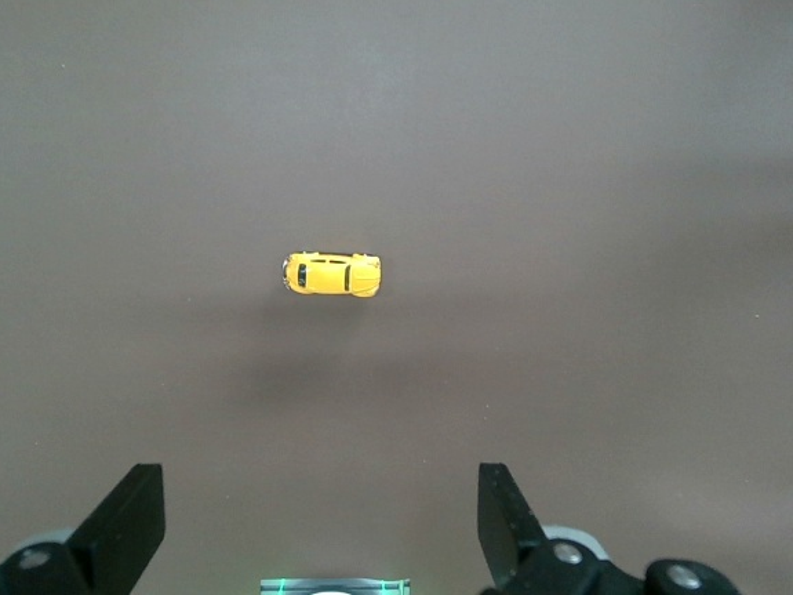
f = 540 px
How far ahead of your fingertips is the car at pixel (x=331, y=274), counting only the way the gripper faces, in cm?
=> 42.4 cm.
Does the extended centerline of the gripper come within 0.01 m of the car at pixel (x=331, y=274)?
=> No.
